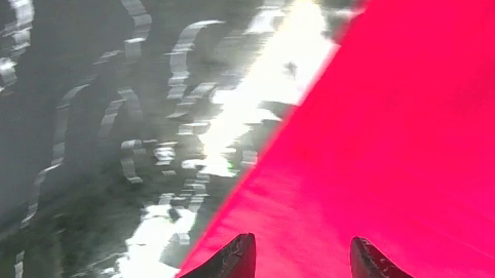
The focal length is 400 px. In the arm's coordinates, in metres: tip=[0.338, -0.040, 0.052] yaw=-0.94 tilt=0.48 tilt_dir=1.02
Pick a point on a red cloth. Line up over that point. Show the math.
Red cloth: pixel (462, 139)
Going straight down, the gripper lands at: (321, 202)
Offset right in the picture ≈ 0.058 m
Offset up in the picture ≈ 0.035 m
Picture right, in the arm's axes = (cos(yaw), sin(yaw)) = (cos(-0.94), sin(-0.94)) = (0.590, -0.808)
Picture up, in the arm's axes = (-sin(yaw), cos(yaw)) = (0.808, 0.590)
Move = offset right × picture right + offset up × picture up = 0.058 × (0.590, -0.808) + 0.035 × (0.808, 0.590) = (0.062, -0.026) m
New position = tip + move = (0.338, -0.040) + (0.062, -0.026) = (0.400, -0.066) m
Length of the move = √(0.062² + (-0.026)²) = 0.067 m
Lined up before moving (within 0.02 m)? 0.067 ≥ 0.02, so no
